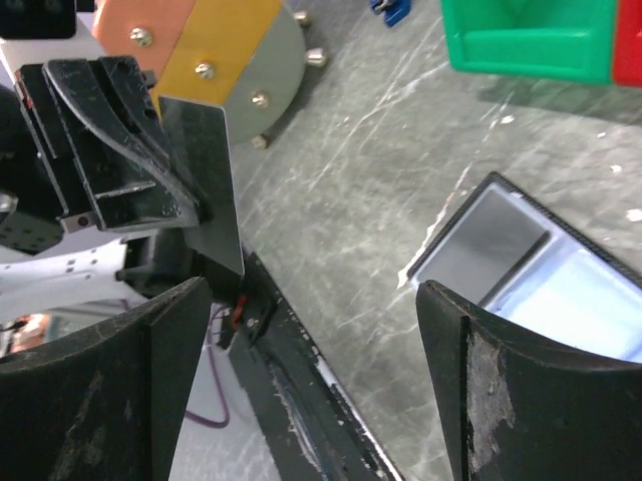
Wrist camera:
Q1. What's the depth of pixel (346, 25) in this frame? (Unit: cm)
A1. 51.0

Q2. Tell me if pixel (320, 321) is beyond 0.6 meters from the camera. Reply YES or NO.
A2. NO

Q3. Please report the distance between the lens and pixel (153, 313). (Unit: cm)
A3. 10.8

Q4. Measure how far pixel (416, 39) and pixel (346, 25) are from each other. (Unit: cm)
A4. 15.6

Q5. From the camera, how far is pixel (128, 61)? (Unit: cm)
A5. 23.5

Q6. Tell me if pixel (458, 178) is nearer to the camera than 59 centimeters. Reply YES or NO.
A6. YES

